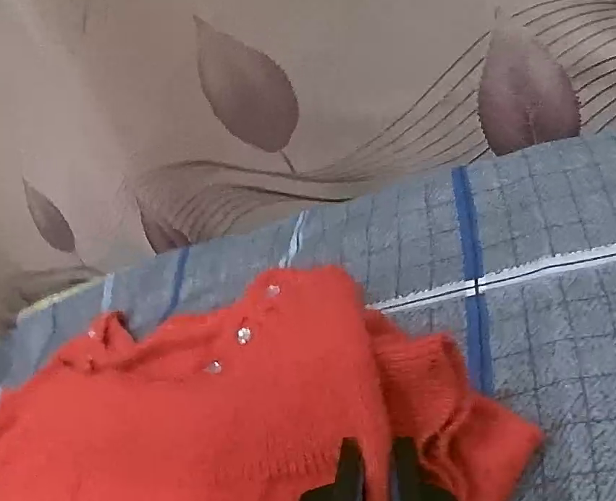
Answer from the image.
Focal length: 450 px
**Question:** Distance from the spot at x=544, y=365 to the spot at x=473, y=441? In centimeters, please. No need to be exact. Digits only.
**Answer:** 4

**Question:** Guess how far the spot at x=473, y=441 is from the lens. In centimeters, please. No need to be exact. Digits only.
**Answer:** 11

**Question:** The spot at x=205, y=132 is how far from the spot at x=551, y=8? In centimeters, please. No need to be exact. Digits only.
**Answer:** 21

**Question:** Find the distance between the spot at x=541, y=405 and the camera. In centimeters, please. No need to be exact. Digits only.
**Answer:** 12

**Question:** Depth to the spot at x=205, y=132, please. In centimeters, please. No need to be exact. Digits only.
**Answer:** 27

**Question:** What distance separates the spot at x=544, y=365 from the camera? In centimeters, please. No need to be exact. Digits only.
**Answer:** 13

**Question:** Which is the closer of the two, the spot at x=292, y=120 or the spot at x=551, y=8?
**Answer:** spot at x=551, y=8

